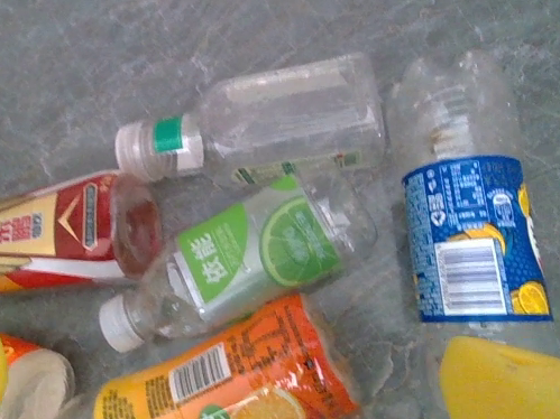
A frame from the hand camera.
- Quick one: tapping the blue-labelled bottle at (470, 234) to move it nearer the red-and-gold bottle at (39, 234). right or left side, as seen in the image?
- Right
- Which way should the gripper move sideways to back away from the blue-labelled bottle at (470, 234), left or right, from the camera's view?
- Left
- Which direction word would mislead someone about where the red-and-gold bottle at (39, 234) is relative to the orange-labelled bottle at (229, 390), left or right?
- Right
